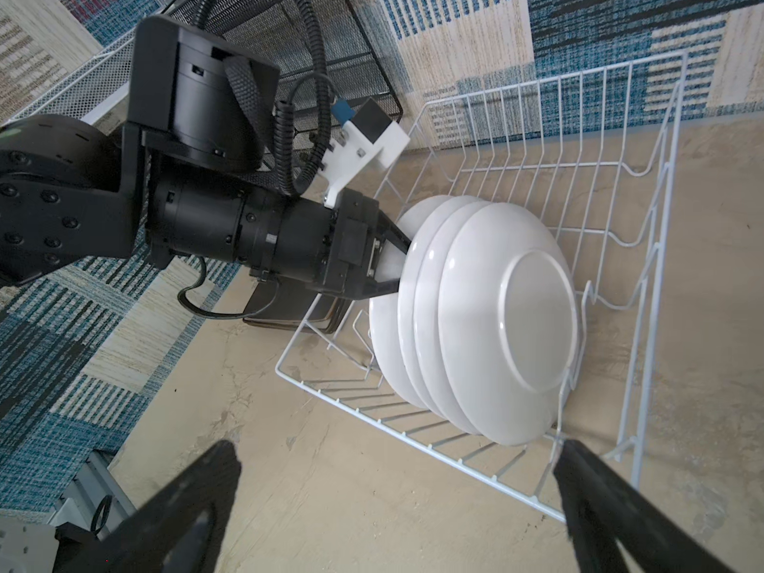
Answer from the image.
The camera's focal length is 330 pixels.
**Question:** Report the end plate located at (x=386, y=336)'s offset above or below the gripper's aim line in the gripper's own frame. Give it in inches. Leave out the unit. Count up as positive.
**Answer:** -3.1

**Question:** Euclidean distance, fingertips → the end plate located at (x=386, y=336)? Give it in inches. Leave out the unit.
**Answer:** 7.1

